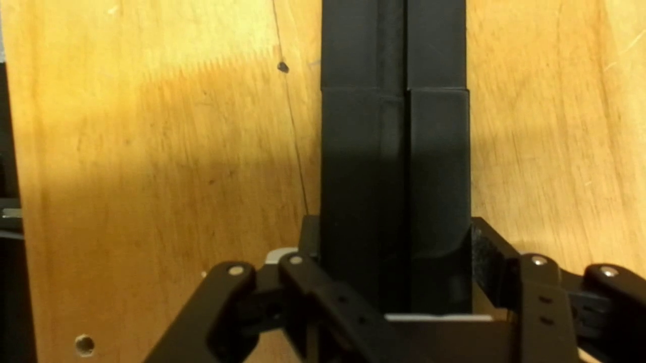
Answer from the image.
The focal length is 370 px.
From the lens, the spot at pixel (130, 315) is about seven inches away.
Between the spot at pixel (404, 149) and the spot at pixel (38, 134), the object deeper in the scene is the spot at pixel (38, 134).
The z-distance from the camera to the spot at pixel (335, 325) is three inches.
